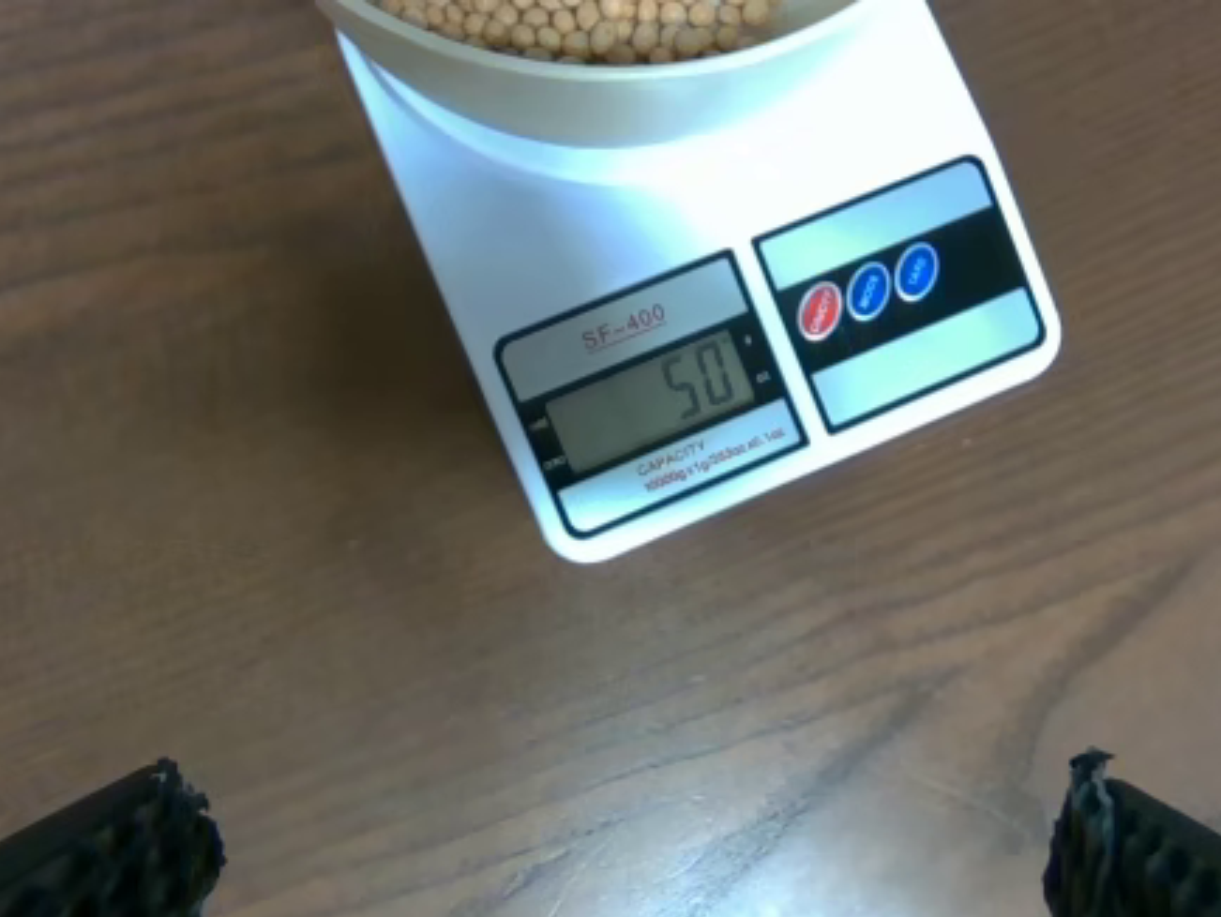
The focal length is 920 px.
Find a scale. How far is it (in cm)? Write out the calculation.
Pixel: (746, 293)
Opposite edges: (451, 310), (968, 95)
Size in the image = sqrt((968 - 451)^2 + (310 - 95)^2) = 560 px
True size ≈ 14.9 cm
Distance = focal length * true size / size in the image = 920 * 14.9 / 560 = 24.5 cm
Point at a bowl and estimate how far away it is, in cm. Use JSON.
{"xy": [564, 102], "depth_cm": 16.5}
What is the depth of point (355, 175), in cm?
25.4
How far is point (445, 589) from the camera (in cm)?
24.5
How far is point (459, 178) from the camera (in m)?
0.233
